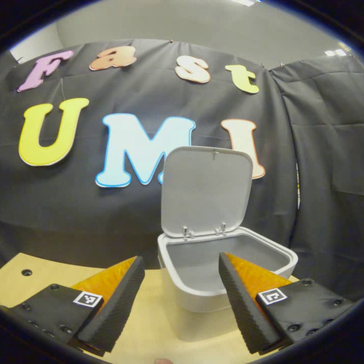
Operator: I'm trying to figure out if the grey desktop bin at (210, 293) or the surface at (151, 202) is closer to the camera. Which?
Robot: the grey desktop bin at (210, 293)
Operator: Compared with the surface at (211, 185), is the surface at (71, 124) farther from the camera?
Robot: yes
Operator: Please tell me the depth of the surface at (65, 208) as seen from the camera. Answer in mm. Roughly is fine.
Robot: 491 millimeters
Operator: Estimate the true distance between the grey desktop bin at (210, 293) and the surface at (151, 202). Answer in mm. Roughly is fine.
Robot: 474 millimeters
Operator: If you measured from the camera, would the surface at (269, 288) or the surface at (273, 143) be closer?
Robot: the surface at (269, 288)
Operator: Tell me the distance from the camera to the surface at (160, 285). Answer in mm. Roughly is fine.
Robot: 476 millimeters
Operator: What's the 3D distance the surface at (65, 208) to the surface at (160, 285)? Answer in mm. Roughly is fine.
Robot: 485 millimeters
